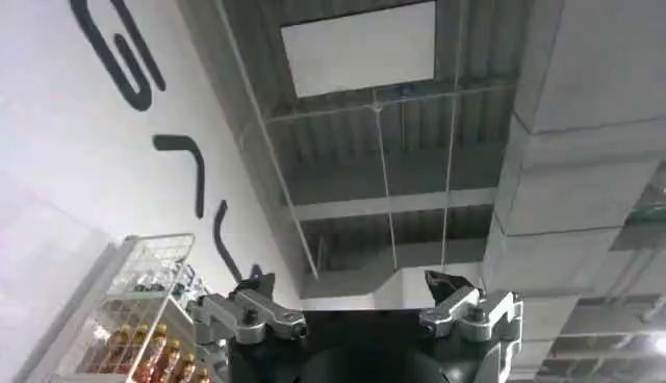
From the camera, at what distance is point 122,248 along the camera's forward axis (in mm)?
1380

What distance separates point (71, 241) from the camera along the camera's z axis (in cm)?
118.2

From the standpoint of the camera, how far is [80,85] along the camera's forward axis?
1.261 metres

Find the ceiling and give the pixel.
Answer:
[417,156]

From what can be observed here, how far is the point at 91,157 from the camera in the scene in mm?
1287

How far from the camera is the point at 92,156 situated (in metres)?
1.287

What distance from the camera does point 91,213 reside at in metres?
1.270
